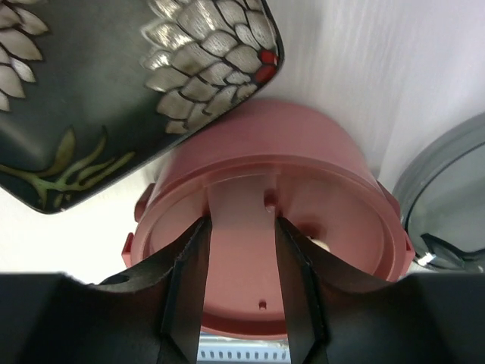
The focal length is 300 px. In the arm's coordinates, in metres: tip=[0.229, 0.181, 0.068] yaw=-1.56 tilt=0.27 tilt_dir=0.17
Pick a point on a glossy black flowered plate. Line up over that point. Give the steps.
Glossy black flowered plate: pixel (108, 81)
Where the gripper would land: (242, 221)
Offset right in the image ≈ -0.074 m
Offset up in the image ≈ 0.057 m
Image right, in the arm's axes = (cos(yaw), sin(yaw)) = (cos(-1.56), sin(-1.56)) = (0.011, -1.000)
Image up, in the arm's axes = (-sin(yaw), cos(yaw)) = (1.000, 0.011)
Move = offset right * image right + offset up * image up = -0.074 * (0.011, -1.000) + 0.057 * (1.000, 0.011) = (0.056, 0.075) m
Goal = tip + move = (0.229, 0.181) + (0.056, 0.075) = (0.285, 0.256) m
Length of the move = sqrt(0.056^2 + 0.075^2) = 0.094 m
Lined up before moving (within 0.02 m)? 0.094 >= 0.02, so no
